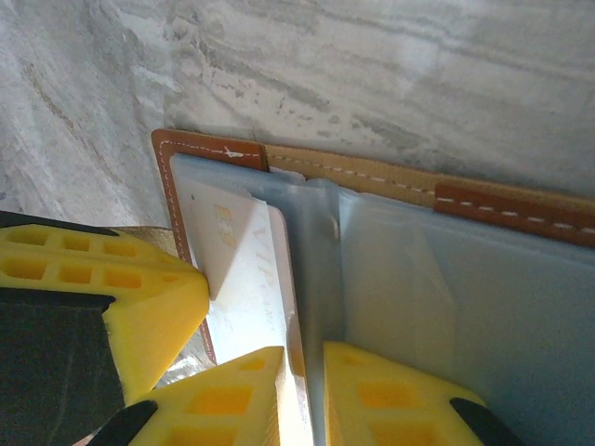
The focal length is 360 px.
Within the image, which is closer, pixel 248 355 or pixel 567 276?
pixel 567 276

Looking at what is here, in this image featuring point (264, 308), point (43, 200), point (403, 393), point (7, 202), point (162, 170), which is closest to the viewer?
point (403, 393)

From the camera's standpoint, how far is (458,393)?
2.55 inches

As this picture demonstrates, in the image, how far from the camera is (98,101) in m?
0.157

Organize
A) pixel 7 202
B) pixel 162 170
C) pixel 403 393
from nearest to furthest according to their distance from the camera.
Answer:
pixel 403 393 < pixel 162 170 < pixel 7 202

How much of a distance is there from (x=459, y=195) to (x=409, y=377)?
0.037 meters

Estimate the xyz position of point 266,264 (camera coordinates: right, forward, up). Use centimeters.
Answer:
(-0.8, 9.0, -1.0)

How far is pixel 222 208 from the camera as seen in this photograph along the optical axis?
0.326 feet

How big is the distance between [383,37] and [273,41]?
2.7cm

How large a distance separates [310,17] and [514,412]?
0.080 metres

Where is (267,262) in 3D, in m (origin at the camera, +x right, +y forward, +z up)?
(-0.008, 0.090, -0.010)

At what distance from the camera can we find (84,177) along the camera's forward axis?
8.63 inches

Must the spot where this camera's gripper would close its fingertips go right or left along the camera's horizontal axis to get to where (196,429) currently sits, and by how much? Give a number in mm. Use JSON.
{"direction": "left", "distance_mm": 18}

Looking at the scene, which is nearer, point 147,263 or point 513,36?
point 513,36

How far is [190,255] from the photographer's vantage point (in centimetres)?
13.2

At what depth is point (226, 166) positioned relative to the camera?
0.096 metres

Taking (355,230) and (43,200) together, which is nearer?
(355,230)

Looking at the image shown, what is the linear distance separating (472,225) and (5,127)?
450 mm

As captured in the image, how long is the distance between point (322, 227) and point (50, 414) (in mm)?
85

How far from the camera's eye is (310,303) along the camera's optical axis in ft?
0.275

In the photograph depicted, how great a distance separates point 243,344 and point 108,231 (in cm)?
6.2

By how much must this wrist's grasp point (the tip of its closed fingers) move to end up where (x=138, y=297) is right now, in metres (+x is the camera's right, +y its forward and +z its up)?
(-0.045, 0.005, 0.015)

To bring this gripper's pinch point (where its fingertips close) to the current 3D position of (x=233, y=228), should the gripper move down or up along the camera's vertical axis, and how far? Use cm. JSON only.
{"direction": "up", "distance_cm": 3.4}

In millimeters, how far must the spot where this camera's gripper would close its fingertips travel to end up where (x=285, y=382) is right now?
11

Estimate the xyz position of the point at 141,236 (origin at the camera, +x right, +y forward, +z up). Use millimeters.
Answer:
(-63, 145, -5)

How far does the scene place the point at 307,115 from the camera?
77mm

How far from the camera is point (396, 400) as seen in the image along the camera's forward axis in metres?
0.070
